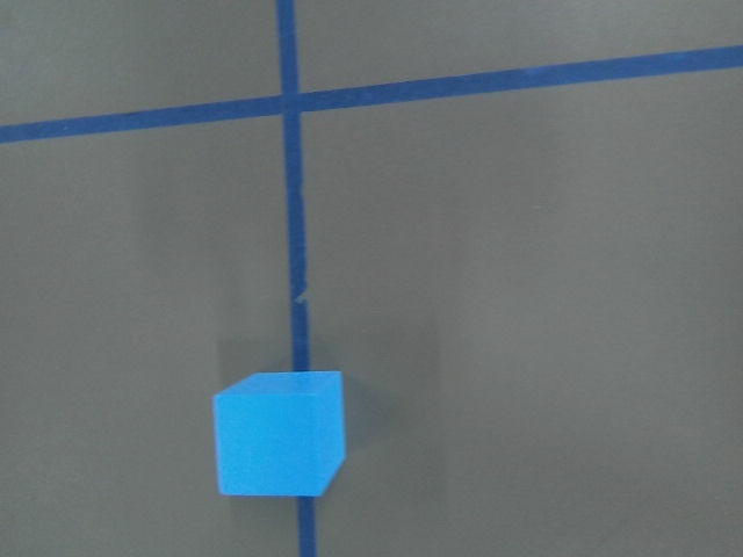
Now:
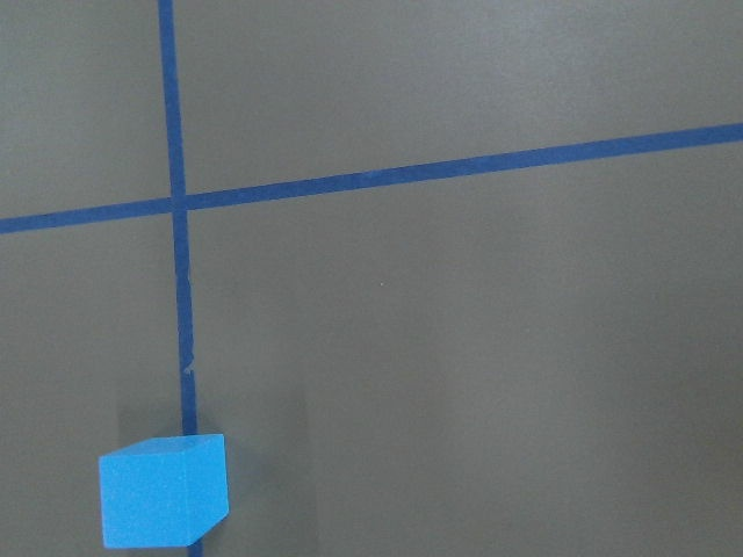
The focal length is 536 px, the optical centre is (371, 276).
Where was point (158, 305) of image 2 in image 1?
[265, 224]
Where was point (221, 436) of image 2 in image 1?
[339, 374]
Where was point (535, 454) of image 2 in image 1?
out of view
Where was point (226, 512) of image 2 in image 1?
[343, 457]
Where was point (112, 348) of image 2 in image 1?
[210, 271]
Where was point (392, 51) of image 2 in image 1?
out of view
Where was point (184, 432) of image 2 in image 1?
[295, 368]
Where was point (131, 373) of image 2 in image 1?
[233, 300]
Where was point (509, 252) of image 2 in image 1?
out of view
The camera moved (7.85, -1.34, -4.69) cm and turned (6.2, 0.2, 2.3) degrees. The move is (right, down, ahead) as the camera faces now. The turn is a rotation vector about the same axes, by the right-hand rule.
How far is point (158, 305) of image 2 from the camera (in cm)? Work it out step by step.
In image 1: (265, 224)
Lens distortion: small
Without the rotation = (265, 224) rotated by (-6.2, -0.2, -2.3) degrees = (263, 286)
Shift in x = 263 - 158 = 105 px
Pixels from centre = 263 - 371 = -108 px
Depth = (focal length * move right - pixels from centre * move ahead) / shift = (536 * 7.85 - (-108) * (-4.69)) / 105 = (4207.6 - 506.52) / 105 = 3701.08 / 105 = 35.2 cm
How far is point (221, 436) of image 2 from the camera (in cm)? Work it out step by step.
In image 1: (339, 374)
Lens distortion: small
Without the rotation = (339, 374) rotated by (-6.2, -0.2, -2.3) degrees = (342, 437)
Shift in x = 342 - 221 = 121 px
Pixels from centre = 342 - 371 = -29 px
Depth = (focal length * move right - pixels from centre * move ahead) / shift = (536 * 7.85 - (-29) * (-4.69)) / 121 = (4207.6 - 136.01) / 121 = 4071.59 / 121 = 33.6 cm
